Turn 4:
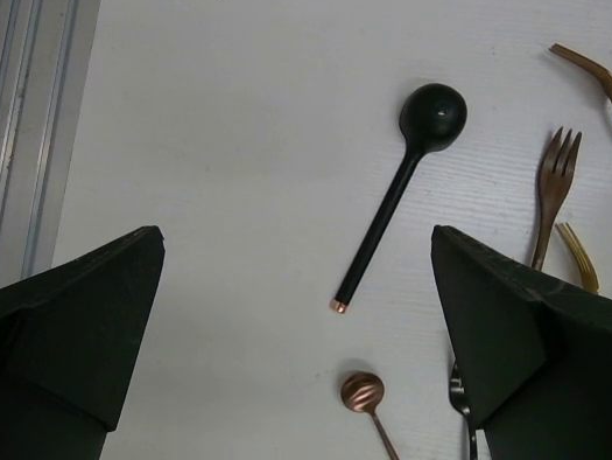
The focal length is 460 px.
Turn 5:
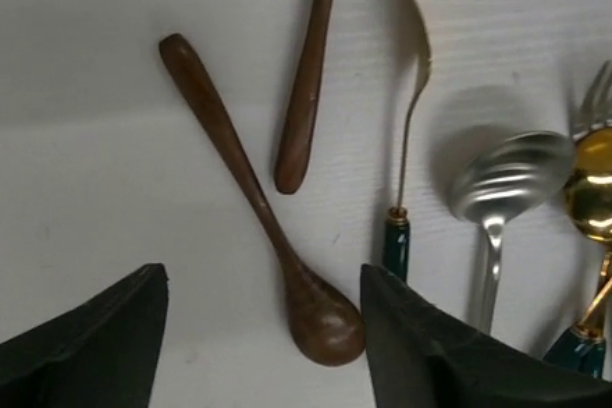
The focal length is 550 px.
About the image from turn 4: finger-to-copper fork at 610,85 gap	12 inches
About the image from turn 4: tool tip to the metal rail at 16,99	13 inches
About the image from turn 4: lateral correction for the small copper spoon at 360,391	right
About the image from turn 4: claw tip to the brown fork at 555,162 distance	10 inches
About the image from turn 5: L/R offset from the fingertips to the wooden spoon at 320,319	right: 1 inch
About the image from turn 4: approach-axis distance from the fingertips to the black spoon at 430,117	6 inches
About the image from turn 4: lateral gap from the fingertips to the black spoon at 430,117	right: 3 inches
